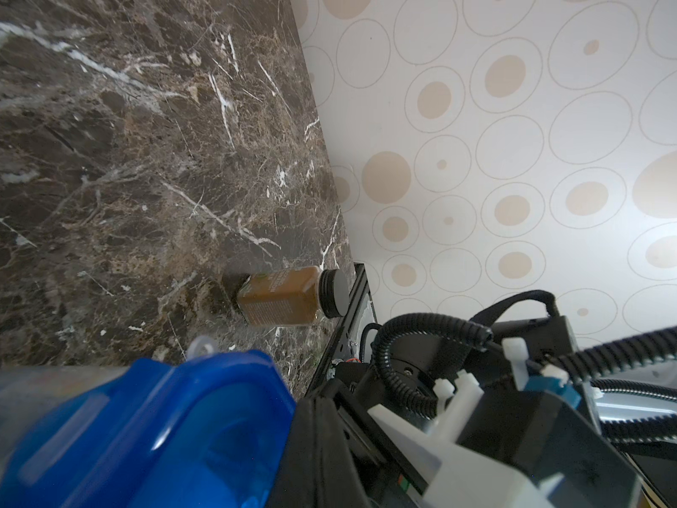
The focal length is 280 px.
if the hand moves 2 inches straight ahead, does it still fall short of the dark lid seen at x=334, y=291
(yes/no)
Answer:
yes
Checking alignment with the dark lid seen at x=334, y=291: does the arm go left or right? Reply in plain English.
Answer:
Pretty sure it's right.
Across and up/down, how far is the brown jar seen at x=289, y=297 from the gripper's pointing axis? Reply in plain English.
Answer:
Go 0.8 inches left and 2.5 inches down.
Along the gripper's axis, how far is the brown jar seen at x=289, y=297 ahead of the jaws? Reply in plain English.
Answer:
Around 6.1 inches forward.
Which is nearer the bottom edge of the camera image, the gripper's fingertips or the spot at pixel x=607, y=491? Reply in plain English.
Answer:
The spot at pixel x=607, y=491 is closer to the bottom edge than the gripper's fingertips.
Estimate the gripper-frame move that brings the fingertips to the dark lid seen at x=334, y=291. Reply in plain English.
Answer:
Move 0.8 inches right, 2.1 inches down and 5.8 inches forward.
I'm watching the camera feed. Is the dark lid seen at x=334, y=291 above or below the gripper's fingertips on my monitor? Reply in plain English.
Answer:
The dark lid seen at x=334, y=291 appears above the gripper's fingertips in the 2D image.
